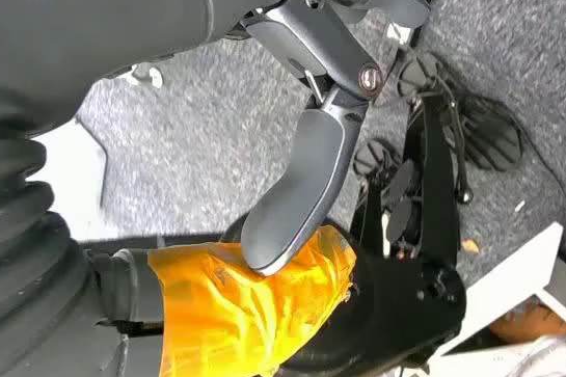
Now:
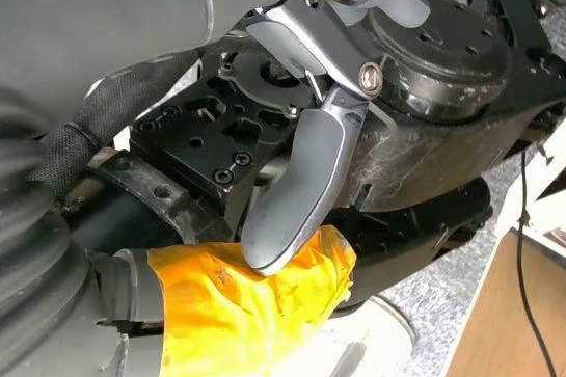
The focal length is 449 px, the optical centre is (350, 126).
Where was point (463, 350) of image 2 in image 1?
out of view
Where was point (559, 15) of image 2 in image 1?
[497, 176]
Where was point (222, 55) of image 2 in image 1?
hidden
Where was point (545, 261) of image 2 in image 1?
out of view
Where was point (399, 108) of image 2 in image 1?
hidden
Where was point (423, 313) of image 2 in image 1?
out of view
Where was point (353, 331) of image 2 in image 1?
out of view
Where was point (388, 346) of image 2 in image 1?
out of view
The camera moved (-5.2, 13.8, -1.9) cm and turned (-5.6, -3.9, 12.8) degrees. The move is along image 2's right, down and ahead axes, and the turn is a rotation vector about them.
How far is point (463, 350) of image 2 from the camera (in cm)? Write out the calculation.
In image 1: out of view, so can't triangulate
Depth ≈ 85.4 cm
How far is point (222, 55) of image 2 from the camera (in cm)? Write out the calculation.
In image 1: hidden, so can't triangulate
Depth ≈ 27.5 cm
